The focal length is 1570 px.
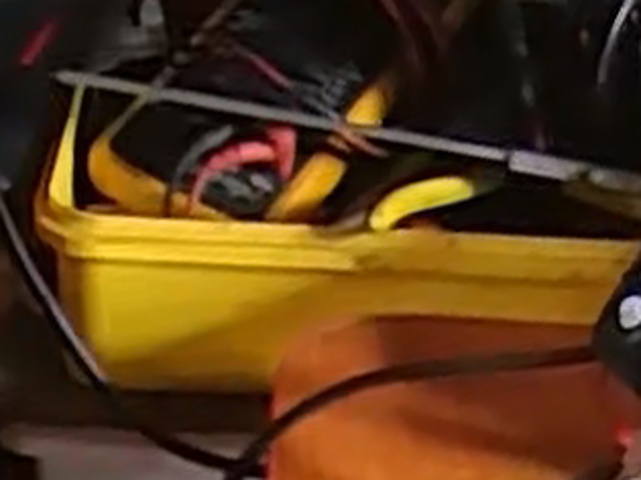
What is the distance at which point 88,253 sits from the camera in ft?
1.834

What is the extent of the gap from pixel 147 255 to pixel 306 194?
9.2cm

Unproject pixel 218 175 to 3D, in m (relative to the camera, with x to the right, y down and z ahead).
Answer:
(-0.039, -0.025, 0.606)

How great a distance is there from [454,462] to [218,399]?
0.484ft

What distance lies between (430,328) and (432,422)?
2.35 inches

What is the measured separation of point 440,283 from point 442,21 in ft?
0.523

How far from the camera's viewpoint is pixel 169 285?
56.2cm

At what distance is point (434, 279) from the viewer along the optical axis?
1.861 ft

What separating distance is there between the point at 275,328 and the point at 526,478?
141 millimetres

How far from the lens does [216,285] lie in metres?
0.564

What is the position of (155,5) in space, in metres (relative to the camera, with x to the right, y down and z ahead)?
(-0.070, -0.100, 0.676)

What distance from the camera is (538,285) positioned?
56.7cm

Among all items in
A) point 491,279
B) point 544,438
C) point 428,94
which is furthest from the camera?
point 428,94

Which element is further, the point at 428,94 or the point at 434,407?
the point at 428,94

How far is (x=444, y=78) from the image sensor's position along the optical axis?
0.639m

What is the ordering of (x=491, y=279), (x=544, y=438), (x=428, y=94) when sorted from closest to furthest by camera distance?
(x=544, y=438), (x=491, y=279), (x=428, y=94)

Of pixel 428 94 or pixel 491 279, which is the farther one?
pixel 428 94

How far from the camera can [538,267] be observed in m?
0.566

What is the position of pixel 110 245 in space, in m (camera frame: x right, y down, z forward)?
(-0.074, 0.002, 0.556)

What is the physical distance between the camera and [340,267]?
1.847 ft

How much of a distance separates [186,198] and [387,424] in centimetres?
15.8

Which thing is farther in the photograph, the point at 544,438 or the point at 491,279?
the point at 491,279

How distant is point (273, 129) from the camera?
0.592 m
